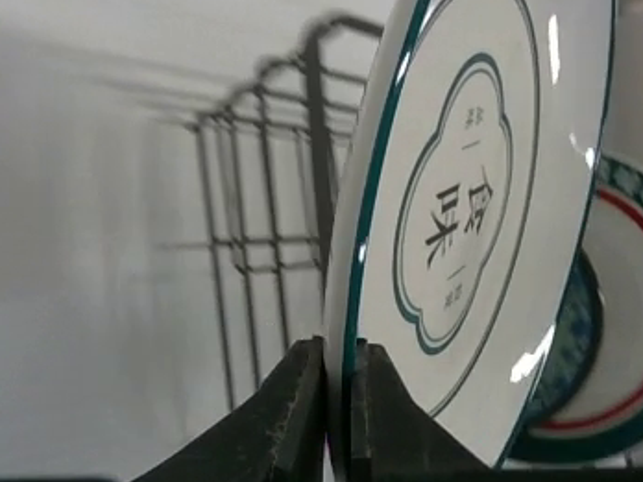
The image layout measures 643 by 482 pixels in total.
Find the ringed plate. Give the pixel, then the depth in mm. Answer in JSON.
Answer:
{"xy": [485, 174], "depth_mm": 196}

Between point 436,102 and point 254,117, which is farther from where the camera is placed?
point 254,117

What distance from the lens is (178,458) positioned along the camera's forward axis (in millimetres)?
87

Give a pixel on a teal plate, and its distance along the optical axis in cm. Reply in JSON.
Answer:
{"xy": [571, 349], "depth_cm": 42.9}

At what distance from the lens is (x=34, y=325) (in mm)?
292

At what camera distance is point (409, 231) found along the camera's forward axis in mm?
177

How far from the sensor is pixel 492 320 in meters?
0.225

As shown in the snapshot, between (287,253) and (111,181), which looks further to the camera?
(287,253)

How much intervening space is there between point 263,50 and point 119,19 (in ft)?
0.318

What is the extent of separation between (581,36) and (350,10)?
1.013 feet

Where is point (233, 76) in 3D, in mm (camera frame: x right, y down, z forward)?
(-47, -89, 399)

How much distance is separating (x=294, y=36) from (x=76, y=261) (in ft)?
0.677

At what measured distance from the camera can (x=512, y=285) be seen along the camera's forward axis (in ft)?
0.747

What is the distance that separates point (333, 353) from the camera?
12.5cm

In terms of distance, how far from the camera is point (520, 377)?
24.6cm

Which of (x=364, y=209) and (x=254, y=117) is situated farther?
(x=254, y=117)

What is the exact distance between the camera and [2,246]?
0.285 meters

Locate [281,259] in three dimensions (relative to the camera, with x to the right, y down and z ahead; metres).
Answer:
(-0.022, 0.011, 0.409)

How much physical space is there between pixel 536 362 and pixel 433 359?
6.6cm
